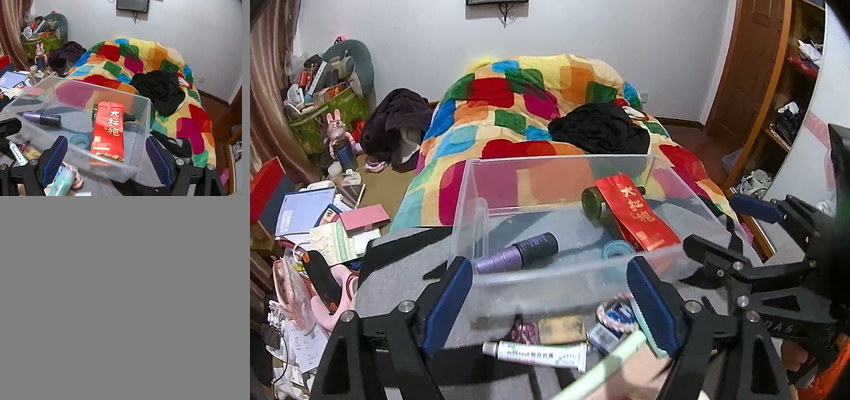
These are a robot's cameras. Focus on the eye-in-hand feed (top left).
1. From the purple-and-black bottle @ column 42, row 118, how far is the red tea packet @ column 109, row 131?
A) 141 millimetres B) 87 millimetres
A
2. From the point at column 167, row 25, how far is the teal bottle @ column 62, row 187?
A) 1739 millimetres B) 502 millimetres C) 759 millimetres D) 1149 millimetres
A
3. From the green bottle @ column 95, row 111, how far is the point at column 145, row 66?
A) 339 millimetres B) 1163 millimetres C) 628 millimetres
C
